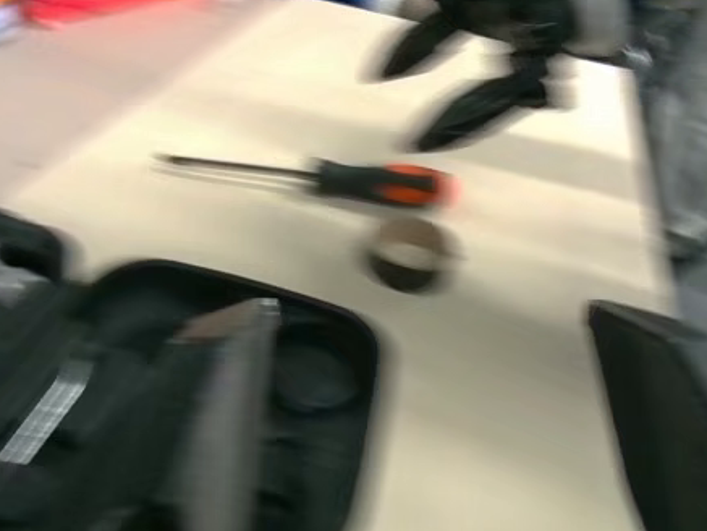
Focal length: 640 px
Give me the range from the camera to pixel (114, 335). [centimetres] 25 centimetres
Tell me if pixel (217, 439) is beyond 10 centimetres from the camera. no
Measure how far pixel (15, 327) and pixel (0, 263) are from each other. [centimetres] 5 centimetres
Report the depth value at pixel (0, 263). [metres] 0.27 metres
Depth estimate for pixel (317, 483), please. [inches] 8 inches
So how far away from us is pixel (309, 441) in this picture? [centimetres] 23 centimetres
